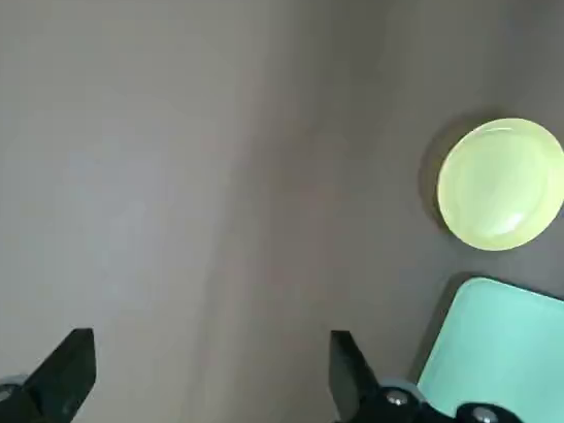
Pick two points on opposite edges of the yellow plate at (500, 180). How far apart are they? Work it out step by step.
Real size ≈ 18.6 cm
Edges: (500, 119), (500, 250)
Size in the image = 250 − 119 = 131 px
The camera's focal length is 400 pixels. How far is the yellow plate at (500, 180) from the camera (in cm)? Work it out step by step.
Distance = focal length × real size / size in the image = 400 × 18.6 / 131 = 56.8 cm
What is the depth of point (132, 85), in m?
0.524
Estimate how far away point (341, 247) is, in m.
0.576
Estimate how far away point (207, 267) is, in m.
0.572
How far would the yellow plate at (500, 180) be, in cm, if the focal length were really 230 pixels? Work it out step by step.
Distance = focal length × real size / size in the image = 230 × 18.6 / 131 = 32.7 cm
